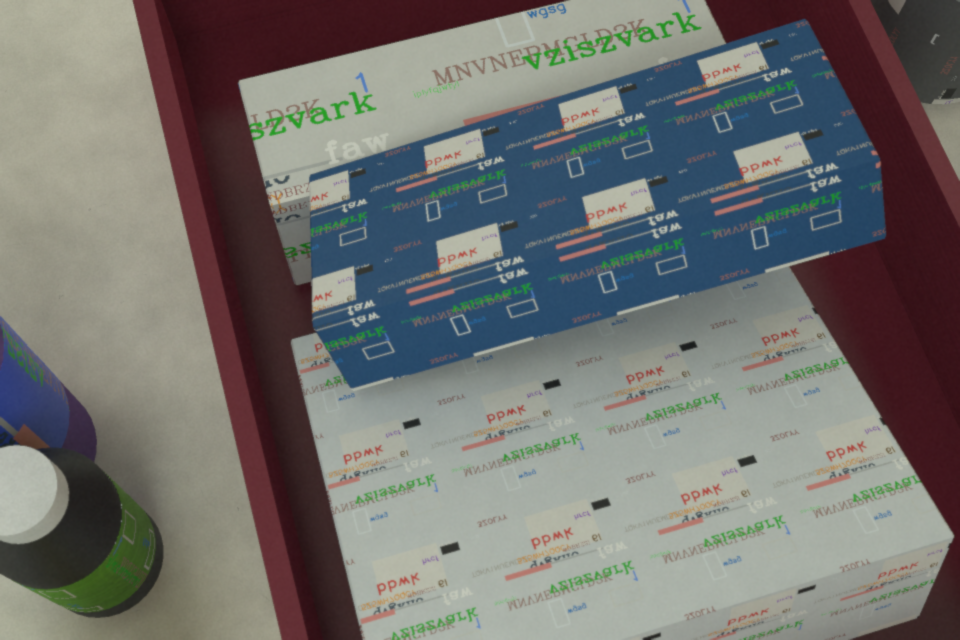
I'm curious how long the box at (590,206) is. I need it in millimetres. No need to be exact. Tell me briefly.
In the real world, the longest dimension of the box at (590,206) is about 200 millimetres.
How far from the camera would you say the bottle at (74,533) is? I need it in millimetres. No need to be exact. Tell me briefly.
The distance from the camera to the bottle at (74,533) is 422 millimetres.
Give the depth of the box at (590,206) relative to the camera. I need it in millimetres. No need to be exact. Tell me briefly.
From the lens, the box at (590,206) is about 434 millimetres away.
